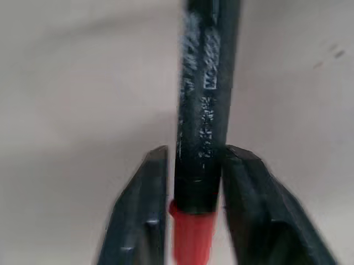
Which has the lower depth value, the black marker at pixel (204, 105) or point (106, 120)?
black marker at pixel (204, 105)

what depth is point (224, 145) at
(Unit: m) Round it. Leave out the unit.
0.08

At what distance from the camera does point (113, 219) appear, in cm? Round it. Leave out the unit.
6

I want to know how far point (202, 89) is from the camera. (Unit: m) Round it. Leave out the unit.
0.07

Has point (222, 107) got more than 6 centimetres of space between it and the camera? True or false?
true

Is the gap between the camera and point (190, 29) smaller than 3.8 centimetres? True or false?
false

